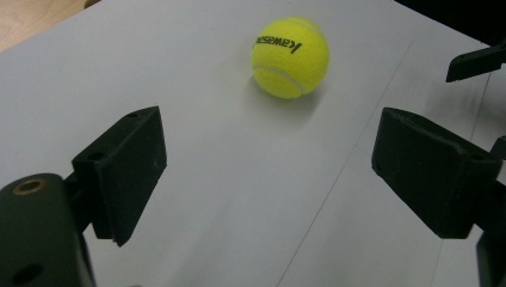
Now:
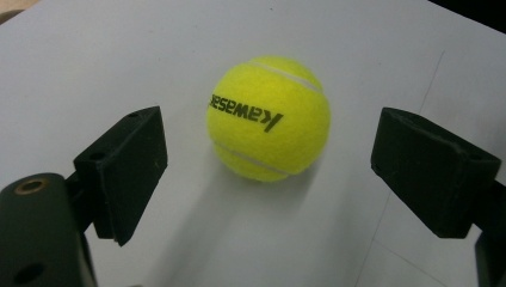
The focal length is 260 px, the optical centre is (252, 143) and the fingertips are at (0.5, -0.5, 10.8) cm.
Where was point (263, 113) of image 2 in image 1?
[290, 42]
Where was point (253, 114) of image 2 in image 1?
[284, 42]
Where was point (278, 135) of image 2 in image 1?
[298, 56]
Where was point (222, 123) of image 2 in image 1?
[264, 50]
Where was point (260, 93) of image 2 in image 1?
[289, 32]
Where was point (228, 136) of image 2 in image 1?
[268, 58]
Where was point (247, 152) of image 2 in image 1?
[279, 67]
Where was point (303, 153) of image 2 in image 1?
[312, 70]
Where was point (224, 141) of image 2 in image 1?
[265, 62]
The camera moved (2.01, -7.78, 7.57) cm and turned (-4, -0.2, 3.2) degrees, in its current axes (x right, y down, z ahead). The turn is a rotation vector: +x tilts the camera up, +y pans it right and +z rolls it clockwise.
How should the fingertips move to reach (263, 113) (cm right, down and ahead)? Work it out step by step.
Match in image 1: (290, 42)
Lens distortion: small
Corrected for the turn = (290, 42) rotated by (4, 0.2, -3.2) degrees = (286, 18)
Shift in y = 18 - 113 = -95 px
Pixels from centre = 18 - 143 = -125 px
Depth = (focal length * move down - pixels from centre * move ahead) / shift = (260 * (-7.78) - (-125) * 7.57) / (-95) = (-2022.8 - (-946.25)) / (-95) = -1076.55 / (-95) = 11.3 cm
Right of the camera = (x - centre x) * depth / focal length = (263 - 252) * 11.3 / 260 = 0.5 cm
Down from the camera = (y - centre y) * depth / focal length = (113 - 143) * 11.3 / 260 = -1.3 cm
Offset = (right, down, depth) - fingertips = (0.5, -1.3, 11.3) - (0.5, -0.5, 10.8) = (0.0, -0.8, 0.5) cm
Would closing now pinch that exact spot? maybe
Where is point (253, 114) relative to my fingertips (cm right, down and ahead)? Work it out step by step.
Match in image 1: (284, 42)
Lens distortion: small
Corrected for the turn = (284, 42) rotated by (4, 0.2, -3.2) degrees = (280, 19)
Shift in y = 19 - 114 = -95 px
Pixels from centre = 19 - 143 = -124 px
Depth = (focal length * move down - pixels from centre * move ahead) / shift = (260 * (-7.78) - (-124) * 7.57) / (-95) = (-2022.8 - (-938.68)) / (-95) = -1084.12 / (-95) = 11.4 cm
Right of the camera = (x - centre x) * depth / focal length = (253 - 252) * 11.4 / 260 = 0.0 cm
Down from the camera = (y - centre y) * depth / focal length = (114 - 143) * 11.4 / 260 = -1.3 cm
Offset = (right, down, depth) - fingertips = (0.0, -1.3, 11.4) - (0.5, -0.5, 10.8) = (-0.5, -0.8, 0.6) cm
Would closing now pinch that exact spot? maybe
